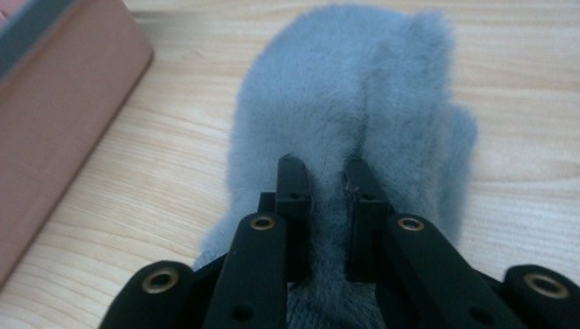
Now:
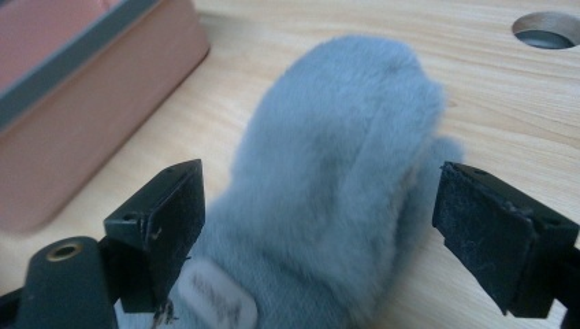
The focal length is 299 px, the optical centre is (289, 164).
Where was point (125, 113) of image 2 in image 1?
[64, 147]
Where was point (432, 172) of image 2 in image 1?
[452, 148]
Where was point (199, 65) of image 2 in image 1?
[144, 73]
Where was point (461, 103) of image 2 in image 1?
[452, 66]
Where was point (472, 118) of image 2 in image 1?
[468, 80]
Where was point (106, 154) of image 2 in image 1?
[50, 202]
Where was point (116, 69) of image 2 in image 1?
[39, 94]
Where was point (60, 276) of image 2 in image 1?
on the gripper
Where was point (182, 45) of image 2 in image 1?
[119, 53]
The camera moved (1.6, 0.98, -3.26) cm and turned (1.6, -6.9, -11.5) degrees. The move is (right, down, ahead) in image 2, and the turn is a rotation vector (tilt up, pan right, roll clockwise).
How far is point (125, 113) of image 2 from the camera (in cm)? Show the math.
In image 1: (64, 147)
Lens distortion: small
Corrected for the turn = (64, 147) rotated by (-1.6, 6.9, 11.5) degrees = (123, 119)
Disparity in y = 119 - 113 = 6 px, too small to triangulate
Estimated depth ≈ 25.1 cm
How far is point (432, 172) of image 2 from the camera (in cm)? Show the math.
In image 1: (452, 148)
Lens distortion: small
Corrected for the turn = (452, 148) rotated by (-1.6, 6.9, 11.5) degrees = (501, 195)
Disparity in x = 501 - 432 = 69 px
Pixels from centre = 501 - 289 = 212 px
Depth = (focal length × move right - pixels from centre × move ahead) / disparity = (299 × 1.6 - 212 × (-3.26)) / 69 = (478.4 - (-691.12)) / 69 = 1169.52 / 69 = 16.9 cm
